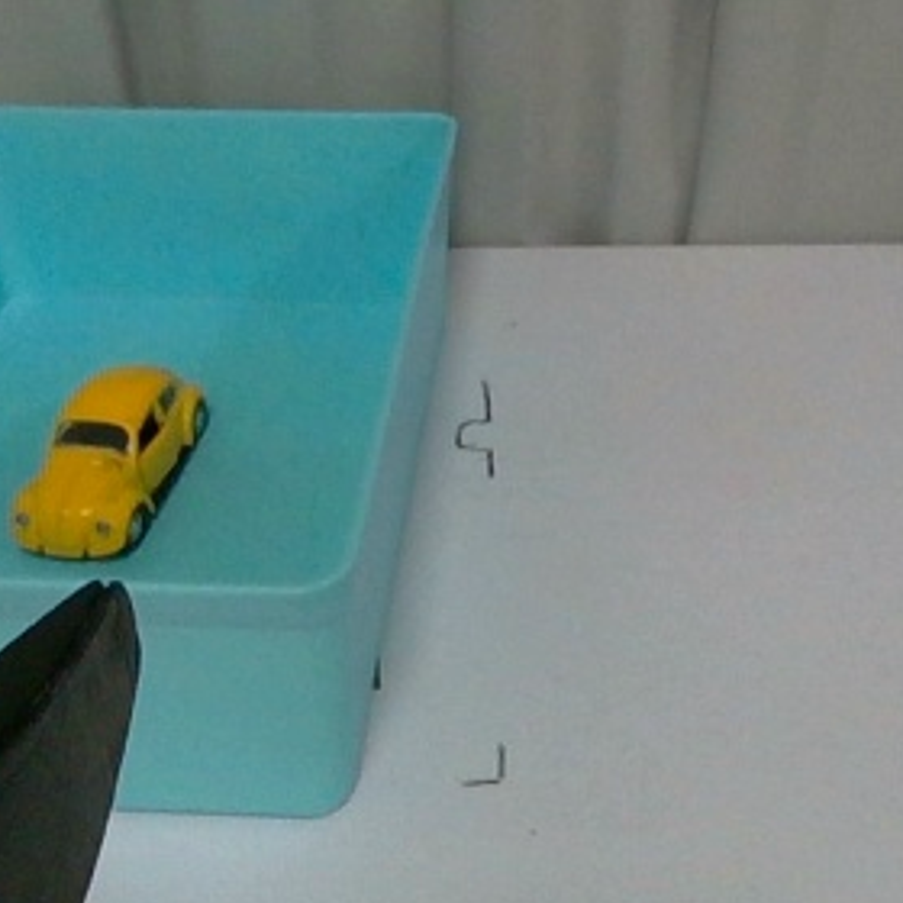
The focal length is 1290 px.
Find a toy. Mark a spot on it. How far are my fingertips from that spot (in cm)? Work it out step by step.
Where the fingertips would meet: at (630, 593), depth: about 10.2 cm
Toy: at (127, 430), depth: about 46.4 cm
Forward = object depth - fingertip depth = 46.4 - 10.2 = 36.2 cm
Right of the fingertips: about -15.0 cm
Down from the fingertips: about 1.8 cm
Total distance = sqrt(forward^2 + right^2 + down^2) = sqrt(36.2^2 + (-15.0)^2 + 1.8^2) = 39.2 cm
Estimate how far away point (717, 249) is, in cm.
70.3
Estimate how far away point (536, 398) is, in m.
0.572
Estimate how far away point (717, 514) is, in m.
0.504
